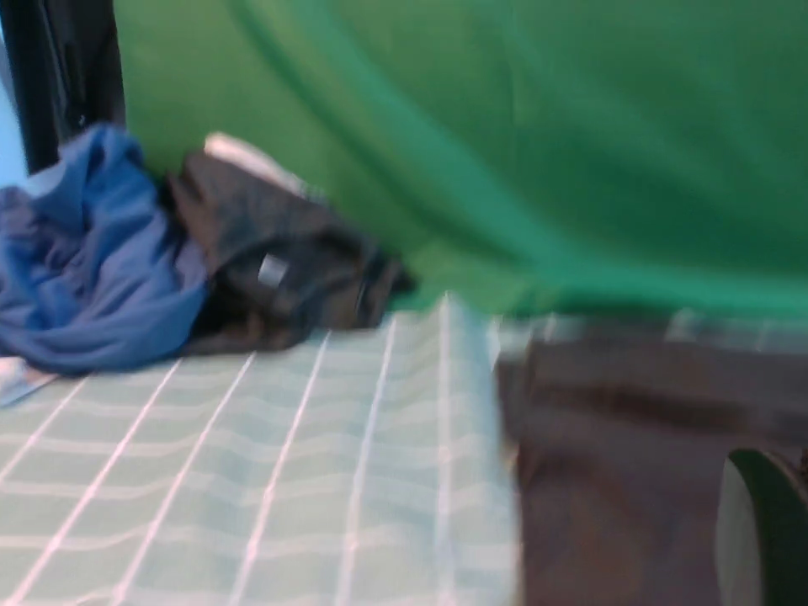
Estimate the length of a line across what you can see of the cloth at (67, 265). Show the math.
Physical size ≈ 14.3 cm
Edge pixels: (23, 187), (127, 368)
Size in pixels = √((127 - 23)² + (368 - 187)²) = 209 px
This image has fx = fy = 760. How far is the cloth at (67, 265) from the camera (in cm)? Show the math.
Distance = focal length × physical size / size in pixels = 760 × 14.3 / 209 = 52.0 cm
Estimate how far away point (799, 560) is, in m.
0.086
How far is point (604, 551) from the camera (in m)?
0.381
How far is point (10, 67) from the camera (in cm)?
102.1
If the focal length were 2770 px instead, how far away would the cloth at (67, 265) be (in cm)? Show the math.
Distance = focal length × physical size / size in pixels = 2770 × 14.3 / 209 = 189.5 cm
